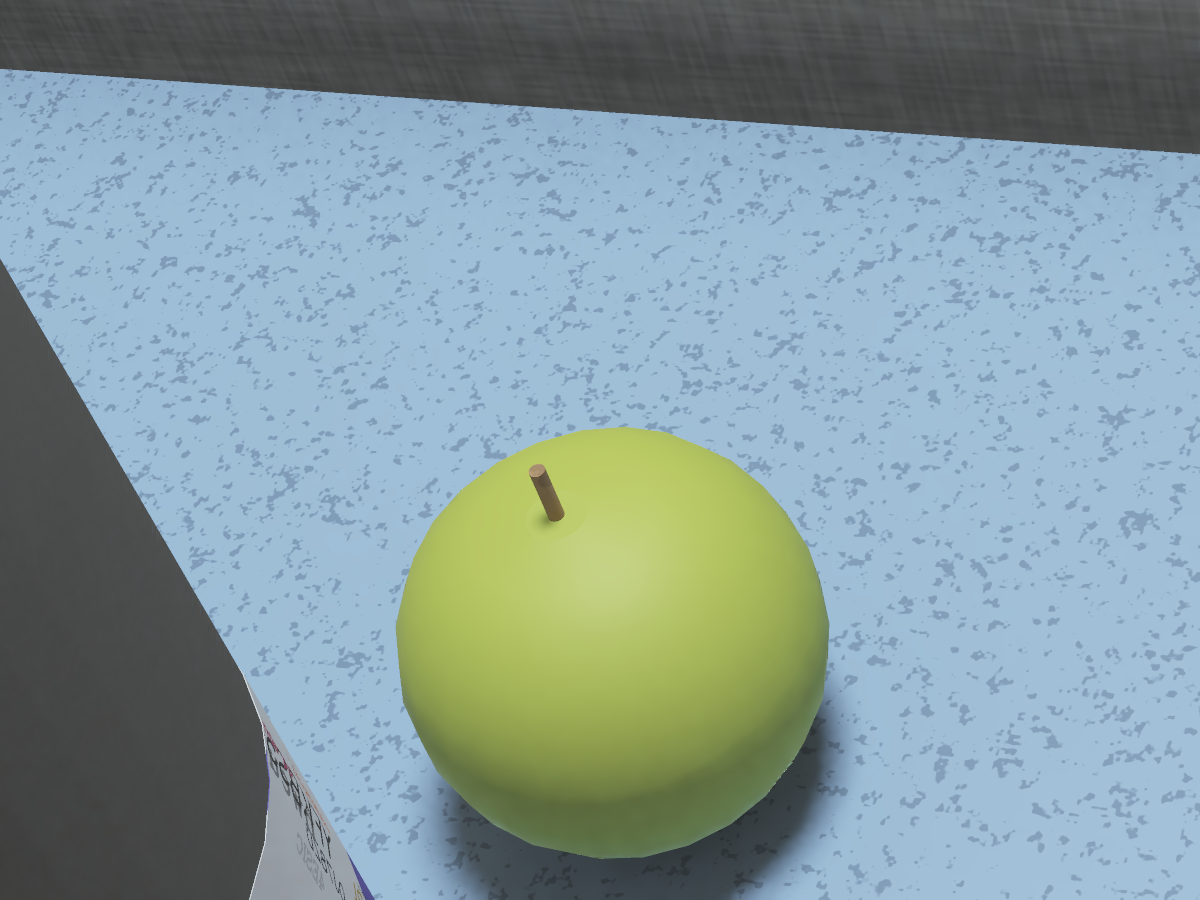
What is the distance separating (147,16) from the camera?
2.356 feet

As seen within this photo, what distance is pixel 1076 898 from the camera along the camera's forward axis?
0.48 m

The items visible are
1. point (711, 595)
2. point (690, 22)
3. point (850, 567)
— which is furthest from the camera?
point (690, 22)

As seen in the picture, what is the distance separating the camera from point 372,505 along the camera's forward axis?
574 millimetres

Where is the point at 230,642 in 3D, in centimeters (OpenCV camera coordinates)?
(-6.4, 3.3, 56.2)

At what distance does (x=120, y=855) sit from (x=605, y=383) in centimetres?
28.6

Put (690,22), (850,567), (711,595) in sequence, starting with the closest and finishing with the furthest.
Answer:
(711,595) < (850,567) < (690,22)

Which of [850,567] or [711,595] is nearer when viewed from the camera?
[711,595]

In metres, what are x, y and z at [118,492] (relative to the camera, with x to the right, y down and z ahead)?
(-0.046, 0.004, 0.307)

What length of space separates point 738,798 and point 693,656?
0.092 feet

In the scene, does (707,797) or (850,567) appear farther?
(850,567)

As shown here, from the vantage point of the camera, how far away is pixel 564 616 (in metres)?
0.47

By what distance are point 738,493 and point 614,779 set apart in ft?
0.15

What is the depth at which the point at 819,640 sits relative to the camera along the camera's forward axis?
0.49 meters

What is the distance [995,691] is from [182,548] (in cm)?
15.5

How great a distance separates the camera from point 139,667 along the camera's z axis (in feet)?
0.99

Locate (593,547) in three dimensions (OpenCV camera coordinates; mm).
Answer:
(-1, 14, 470)

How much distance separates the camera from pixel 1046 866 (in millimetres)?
485

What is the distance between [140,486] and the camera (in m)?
0.59

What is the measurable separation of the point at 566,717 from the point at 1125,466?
118 mm

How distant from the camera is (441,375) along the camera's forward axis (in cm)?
59.1

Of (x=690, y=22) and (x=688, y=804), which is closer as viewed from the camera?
(x=688, y=804)

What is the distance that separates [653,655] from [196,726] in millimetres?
159
